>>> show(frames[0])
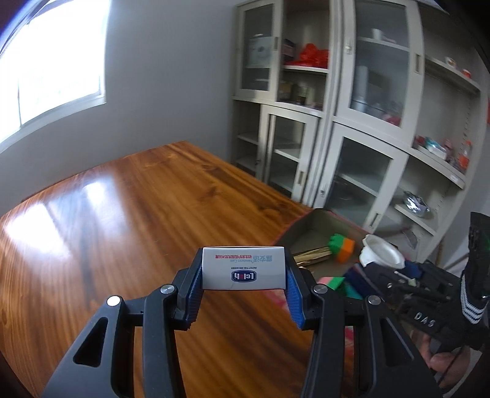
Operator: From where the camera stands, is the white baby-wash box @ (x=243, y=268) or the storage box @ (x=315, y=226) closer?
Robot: the white baby-wash box
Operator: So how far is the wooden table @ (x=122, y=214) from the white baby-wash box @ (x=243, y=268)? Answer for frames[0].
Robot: ~37.2 centimeters
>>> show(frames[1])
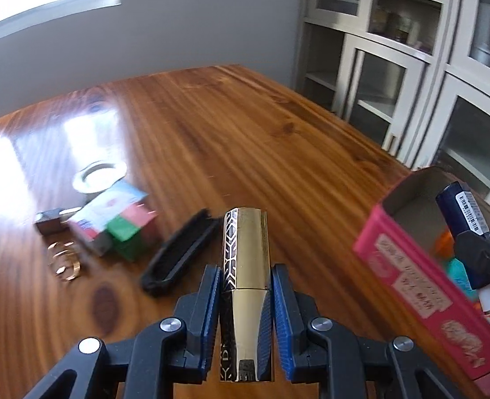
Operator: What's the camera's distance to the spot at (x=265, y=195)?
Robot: ~31.2 centimeters
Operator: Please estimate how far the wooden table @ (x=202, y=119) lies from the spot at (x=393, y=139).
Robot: ~94.9 centimeters
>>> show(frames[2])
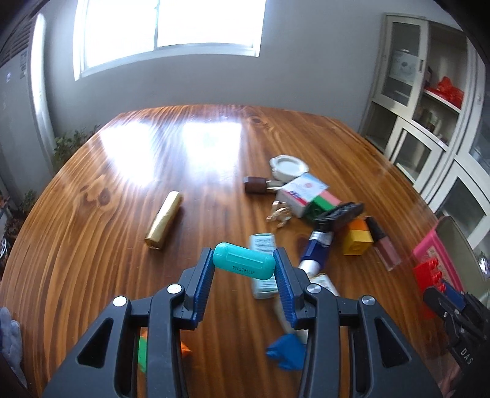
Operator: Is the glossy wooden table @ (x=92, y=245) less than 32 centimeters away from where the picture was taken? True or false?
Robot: true
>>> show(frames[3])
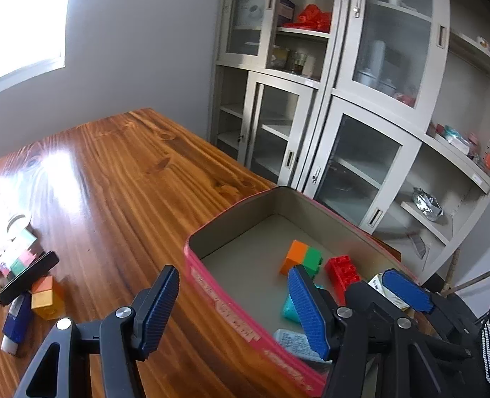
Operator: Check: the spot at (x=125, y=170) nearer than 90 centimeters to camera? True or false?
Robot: true
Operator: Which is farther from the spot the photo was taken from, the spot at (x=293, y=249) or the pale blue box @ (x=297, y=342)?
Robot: the spot at (x=293, y=249)
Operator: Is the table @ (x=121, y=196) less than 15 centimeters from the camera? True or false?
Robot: false
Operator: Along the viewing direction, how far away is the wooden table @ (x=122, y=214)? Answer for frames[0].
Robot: ~36.0 centimeters
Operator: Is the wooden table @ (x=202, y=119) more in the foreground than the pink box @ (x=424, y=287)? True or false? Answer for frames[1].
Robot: false
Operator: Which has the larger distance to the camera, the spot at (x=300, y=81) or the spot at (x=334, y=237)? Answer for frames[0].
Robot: the spot at (x=300, y=81)
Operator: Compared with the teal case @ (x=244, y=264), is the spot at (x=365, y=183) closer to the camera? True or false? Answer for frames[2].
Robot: false
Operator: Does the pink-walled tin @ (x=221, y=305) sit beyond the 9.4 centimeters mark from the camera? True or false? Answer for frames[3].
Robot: true
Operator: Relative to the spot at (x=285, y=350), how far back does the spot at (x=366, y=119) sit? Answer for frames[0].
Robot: ~52.0 centimeters
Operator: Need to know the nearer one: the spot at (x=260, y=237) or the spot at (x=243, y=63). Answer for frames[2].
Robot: the spot at (x=260, y=237)
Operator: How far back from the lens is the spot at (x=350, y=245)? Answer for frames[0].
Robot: ~28.0 centimeters
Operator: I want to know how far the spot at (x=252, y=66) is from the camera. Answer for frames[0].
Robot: ~113.6 centimeters
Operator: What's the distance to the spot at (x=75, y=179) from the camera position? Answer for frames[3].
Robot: ~33.7 centimeters
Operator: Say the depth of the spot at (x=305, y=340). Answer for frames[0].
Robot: ~18.6 centimeters
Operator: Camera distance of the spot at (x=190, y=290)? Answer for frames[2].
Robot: ~7.5 centimeters
